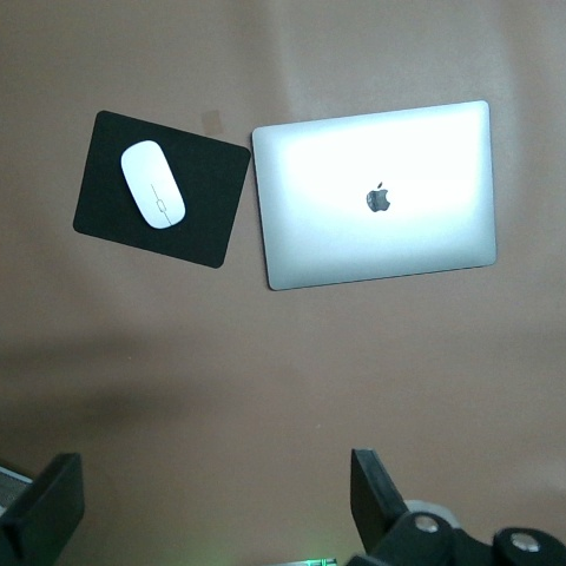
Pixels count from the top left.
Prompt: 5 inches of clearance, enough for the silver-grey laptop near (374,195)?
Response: No

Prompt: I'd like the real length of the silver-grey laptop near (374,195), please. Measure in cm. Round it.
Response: 30 centimeters

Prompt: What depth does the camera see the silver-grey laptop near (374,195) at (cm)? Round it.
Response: 59 centimeters

